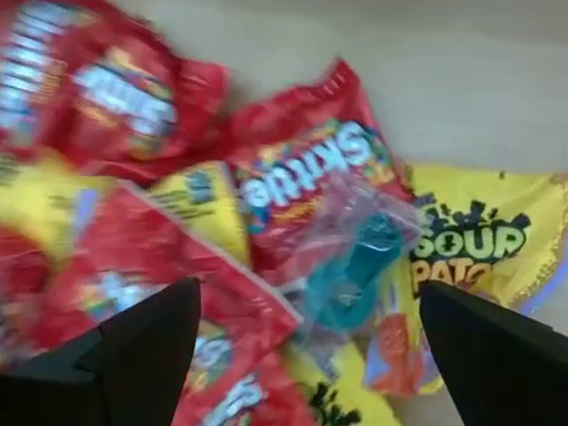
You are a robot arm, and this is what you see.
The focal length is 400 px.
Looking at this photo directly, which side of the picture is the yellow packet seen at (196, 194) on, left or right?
left

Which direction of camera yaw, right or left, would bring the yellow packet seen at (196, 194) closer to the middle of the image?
left

